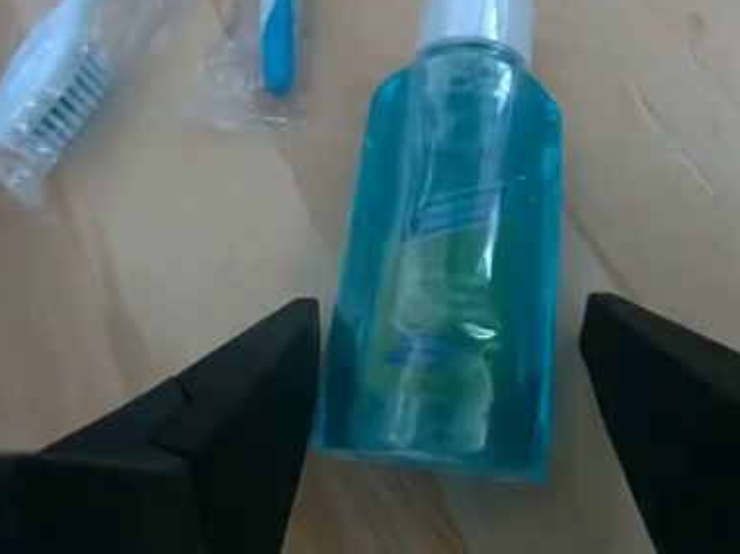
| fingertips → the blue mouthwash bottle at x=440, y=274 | 1.6 centimeters |
